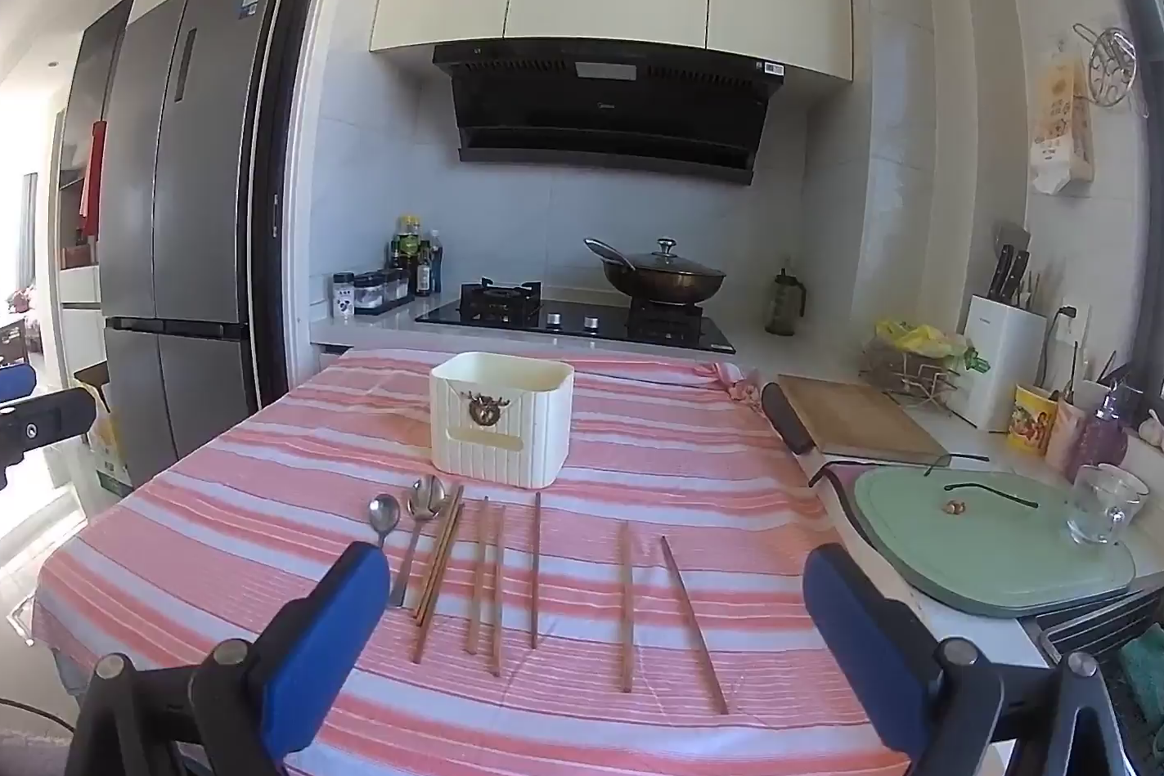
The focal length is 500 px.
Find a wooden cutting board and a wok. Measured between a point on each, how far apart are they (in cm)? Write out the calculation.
Wooden cutting board: pixel (846, 418), depth ≈ 69.9 cm
Wok: pixel (659, 278), depth ≈ 114.6 cm
Difference across the image ≈ 38.5 cm
Depth difference = 114.6 − 69.9 = 44.7 cm
Distance = √(difference across the image² + depth difference²) = √(38.5² + 44.7²) = 59.0 cm
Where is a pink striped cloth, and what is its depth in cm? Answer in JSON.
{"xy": [541, 773], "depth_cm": 24.6}
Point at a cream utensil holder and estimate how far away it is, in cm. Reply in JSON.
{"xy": [501, 410], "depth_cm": 56.6}
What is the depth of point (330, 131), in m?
0.97
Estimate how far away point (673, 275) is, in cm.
114.0
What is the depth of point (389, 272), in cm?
126.7
